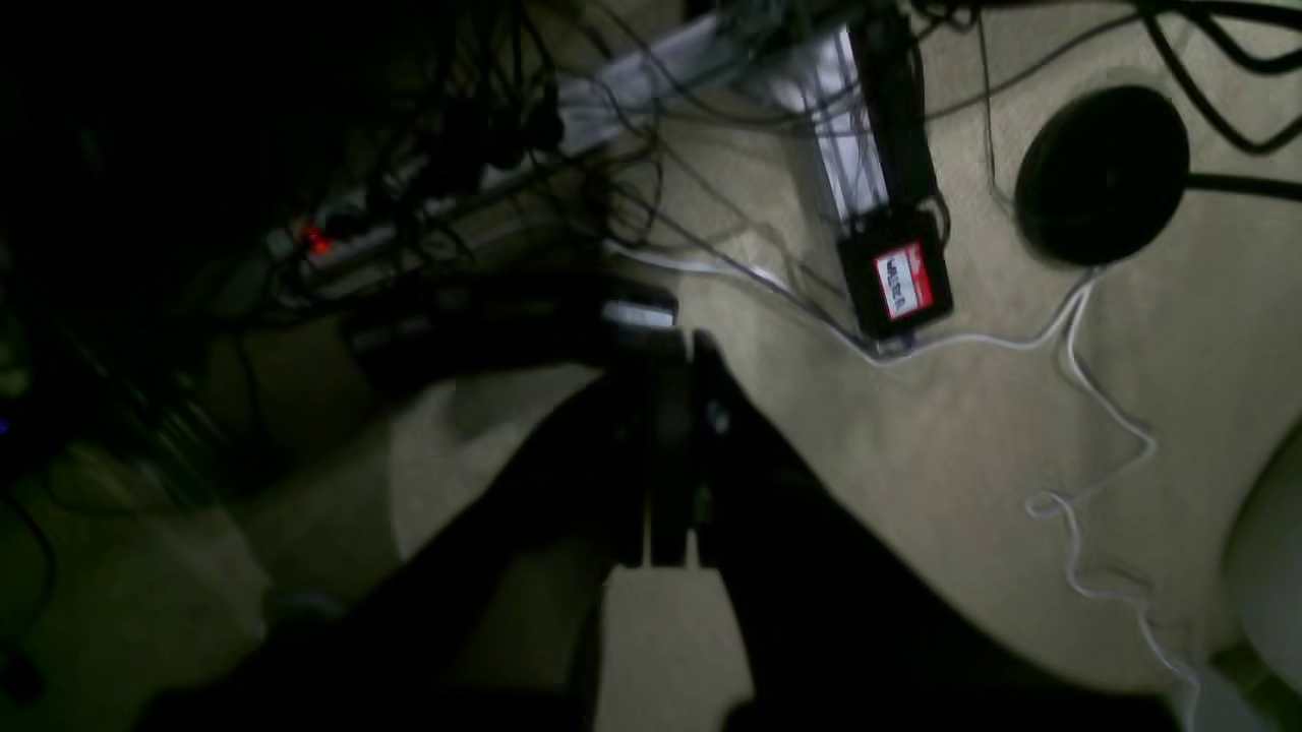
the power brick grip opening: 0.10 m.
